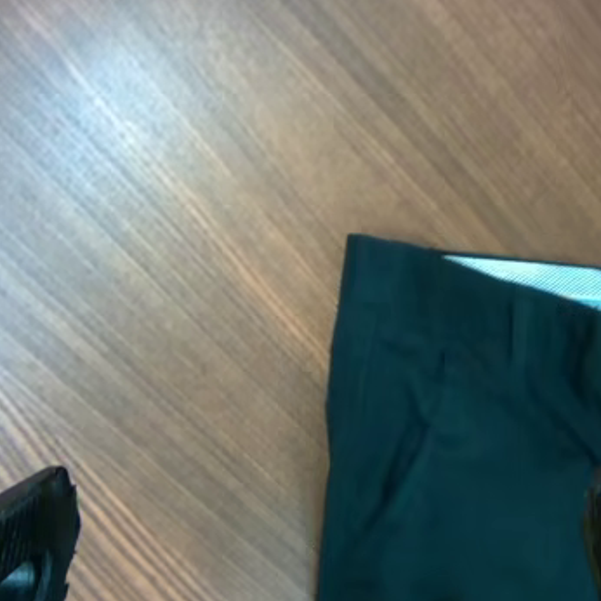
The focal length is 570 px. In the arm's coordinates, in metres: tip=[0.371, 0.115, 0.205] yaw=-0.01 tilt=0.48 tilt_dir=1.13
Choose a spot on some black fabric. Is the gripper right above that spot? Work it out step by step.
Black fabric: pixel (504, 388)
Going straight down, the gripper lands at: (246, 349)
Offset right in the picture ≈ 0.153 m
Offset up in the picture ≈ -0.024 m
Picture right, in the arm's axes = (cos(yaw), sin(yaw)) = (cos(-0.01), sin(-0.01)) = (1.000, -0.010)
Picture up, in the arm's axes = (-sin(yaw), cos(yaw)) = (0.010, 1.000)
Move = offset right × picture right + offset up × picture up = 0.153 × (1.000, -0.010) + (-0.024) × (0.010, 1.000) = (0.153, -0.026) m
New position = tip + move = (0.371, 0.115) + (0.153, -0.026) = (0.524, 0.089) m
Distance to move = √(0.153² + (-0.026)²) = 0.155 m
Lined up (within 0.02 m)? 0.155 ≥ 0.02, so no
